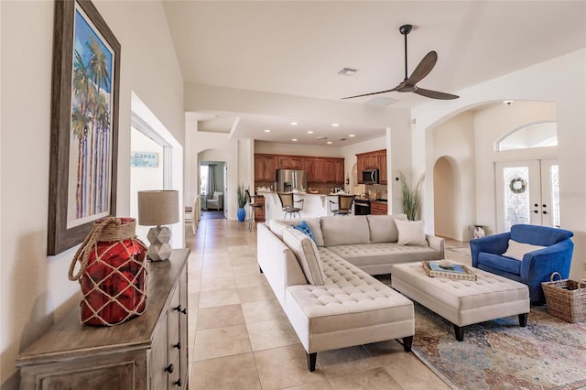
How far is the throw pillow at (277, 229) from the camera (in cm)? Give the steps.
Endpoints: (267, 221), (285, 229)
Actual size ≈ 24.8 cm
Apparent size = √((285 - 267)² + (229 - 221)²) = 20 px
Focal length ≈ 270 px
Distance from the camera = focal length × actual size / apparent size = 270 × 24.8 / 20 = 334.8 cm
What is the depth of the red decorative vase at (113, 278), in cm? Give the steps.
Endpoints: (107, 216), (107, 326)
Actual size ≈ 33.0 cm
Apparent size = 326 - 216 = 110 px
Distance from the camera = focal length × actual size / apparent size = 270 × 33.0 / 110 = 81.0 cm
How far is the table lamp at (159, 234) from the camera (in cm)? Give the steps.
Endpoints: (158, 190), (158, 261)
Actual size ≈ 39.9 cm
Apparent size = 261 - 190 = 71 px
Distance from the camera = focal length × actual size / apparent size = 270 × 39.9 / 71 = 151.7 cm
